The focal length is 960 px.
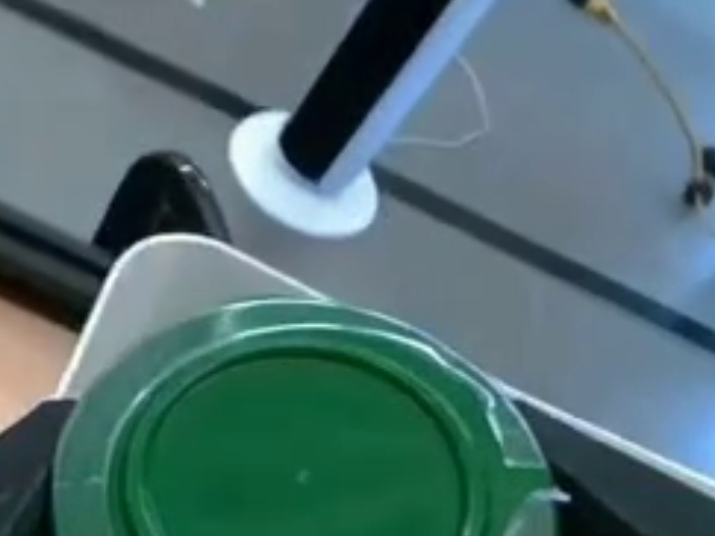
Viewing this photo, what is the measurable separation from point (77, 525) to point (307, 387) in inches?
0.96

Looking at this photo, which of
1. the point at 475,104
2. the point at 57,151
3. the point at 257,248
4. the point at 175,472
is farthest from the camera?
the point at 475,104

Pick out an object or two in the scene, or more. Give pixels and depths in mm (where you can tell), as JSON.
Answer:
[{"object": "white tray", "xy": [136, 290]}, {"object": "green-lidded jar", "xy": [304, 493], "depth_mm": 82}]

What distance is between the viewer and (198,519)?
3.12 inches

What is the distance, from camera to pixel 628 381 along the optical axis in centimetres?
192.6

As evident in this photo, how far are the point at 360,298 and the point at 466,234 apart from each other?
368 mm

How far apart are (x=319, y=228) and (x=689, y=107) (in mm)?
1526

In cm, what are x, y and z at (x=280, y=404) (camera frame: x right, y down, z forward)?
(-0.7, 1.3, 8.8)

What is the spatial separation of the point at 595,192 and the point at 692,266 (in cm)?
27.2

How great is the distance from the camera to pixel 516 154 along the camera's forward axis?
2233 millimetres

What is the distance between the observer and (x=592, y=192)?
2287 millimetres

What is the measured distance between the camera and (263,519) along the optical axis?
0.263 feet

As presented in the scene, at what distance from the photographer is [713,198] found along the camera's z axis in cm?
255.1

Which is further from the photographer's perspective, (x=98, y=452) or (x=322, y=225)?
(x=322, y=225)

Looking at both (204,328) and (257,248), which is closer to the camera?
(204,328)

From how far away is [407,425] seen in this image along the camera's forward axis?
8.8 centimetres

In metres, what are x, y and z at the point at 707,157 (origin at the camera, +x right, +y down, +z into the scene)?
(0.884, -0.284, 2.644)

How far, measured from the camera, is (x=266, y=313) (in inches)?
3.70
